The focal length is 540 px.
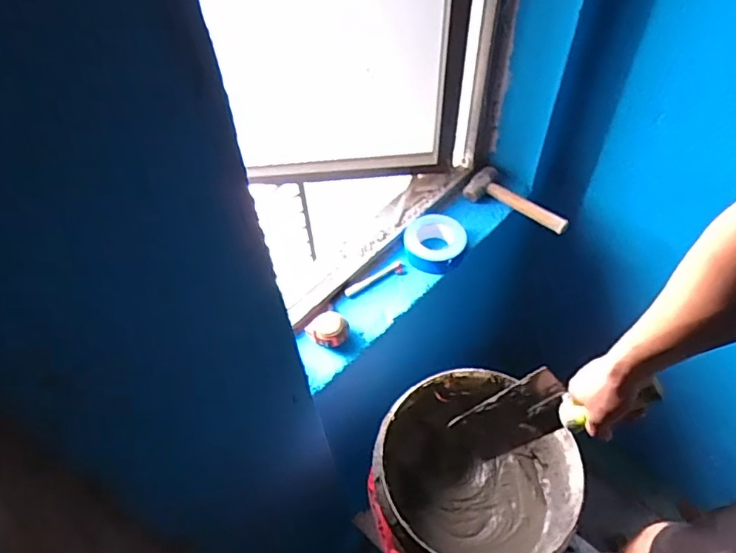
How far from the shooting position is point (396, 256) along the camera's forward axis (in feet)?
3.819

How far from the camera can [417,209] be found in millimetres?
1252

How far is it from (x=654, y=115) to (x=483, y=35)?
15.27 inches

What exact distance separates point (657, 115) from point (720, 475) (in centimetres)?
91.1

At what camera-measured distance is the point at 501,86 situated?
1188 millimetres

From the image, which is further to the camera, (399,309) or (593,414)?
(399,309)

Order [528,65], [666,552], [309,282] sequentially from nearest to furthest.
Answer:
[666,552] → [528,65] → [309,282]

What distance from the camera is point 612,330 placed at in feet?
3.994

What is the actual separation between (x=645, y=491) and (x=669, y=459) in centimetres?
13.7

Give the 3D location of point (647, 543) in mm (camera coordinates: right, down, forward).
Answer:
(387, 369, 740)

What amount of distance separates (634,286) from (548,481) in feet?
1.766

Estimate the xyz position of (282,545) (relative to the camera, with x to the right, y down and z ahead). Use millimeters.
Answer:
(-184, 581, 1164)

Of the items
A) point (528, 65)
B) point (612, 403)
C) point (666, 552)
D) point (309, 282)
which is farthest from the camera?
point (309, 282)

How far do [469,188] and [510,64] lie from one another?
285mm

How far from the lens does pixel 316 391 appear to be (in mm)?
1005

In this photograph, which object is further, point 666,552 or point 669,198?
point 669,198

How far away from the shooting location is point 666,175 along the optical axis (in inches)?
45.82

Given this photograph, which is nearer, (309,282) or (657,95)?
(657,95)

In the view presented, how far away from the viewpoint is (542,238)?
120.8 cm

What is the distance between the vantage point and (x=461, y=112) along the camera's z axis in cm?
125.3

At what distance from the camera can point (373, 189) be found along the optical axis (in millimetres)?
1320

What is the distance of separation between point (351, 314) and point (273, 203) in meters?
1.025

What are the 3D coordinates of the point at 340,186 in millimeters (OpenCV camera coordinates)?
(-66, -217, 1299)
